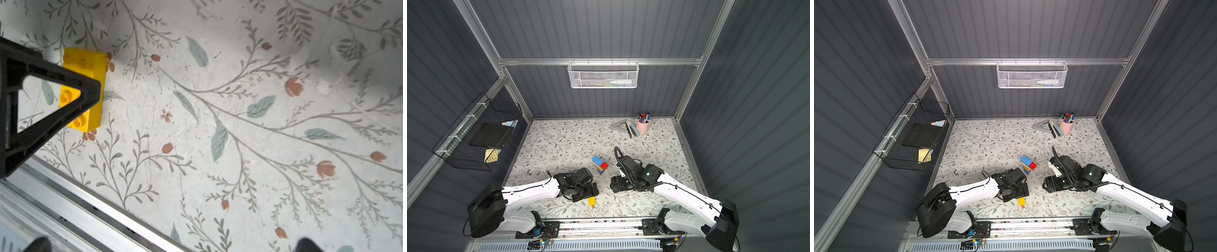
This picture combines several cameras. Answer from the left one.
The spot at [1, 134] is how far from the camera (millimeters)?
about 158 millimeters
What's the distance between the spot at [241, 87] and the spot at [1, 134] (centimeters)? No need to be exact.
about 16 centimeters
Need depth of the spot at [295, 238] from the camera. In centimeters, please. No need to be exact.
about 24 centimeters
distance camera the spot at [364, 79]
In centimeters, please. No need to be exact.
about 20 centimeters
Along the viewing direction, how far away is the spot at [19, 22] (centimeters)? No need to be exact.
about 27 centimeters
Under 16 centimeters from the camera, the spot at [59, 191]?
no
